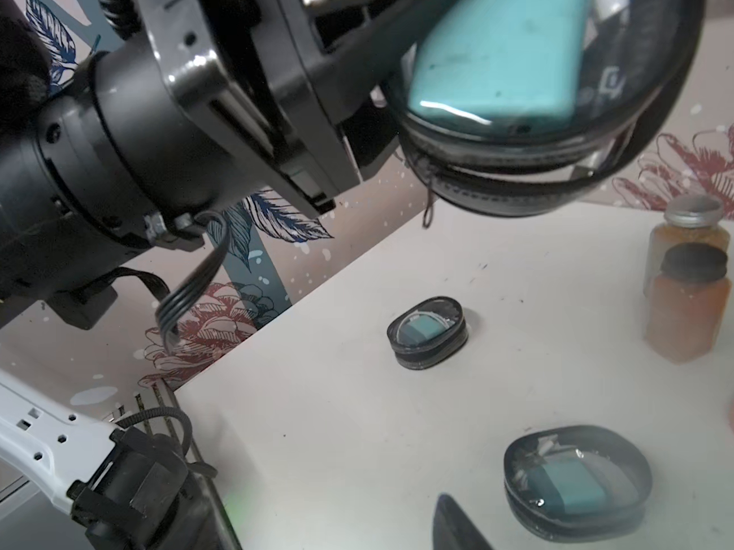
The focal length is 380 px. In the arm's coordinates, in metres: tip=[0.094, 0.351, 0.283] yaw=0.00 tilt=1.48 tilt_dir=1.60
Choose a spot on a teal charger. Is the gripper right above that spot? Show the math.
Teal charger: at (494, 69)
Spot straight below the gripper: below the picture
Error right in the picture ≈ 0.066 m
Error up in the picture ≈ 0.054 m
Picture right, in the arm's axes = (cos(yaw), sin(yaw)) = (cos(0.00), sin(0.00)) = (1.000, 0.000)
Picture up, in the arm's axes = (-sin(yaw), cos(yaw)) = (0.000, 1.000)
Move = error right × picture right + error up × picture up = 0.066 × (1.000, 0.000) + 0.054 × (0.000, 1.000) = (0.066, 0.054) m
New position = tip + move = (0.094, 0.351) + (0.066, 0.054) = (0.160, 0.405) m
Distance to move = √(0.066² + 0.054²) = 0.085 m
Lined up (within 0.02 m)? 0.085 ≥ 0.02, so no
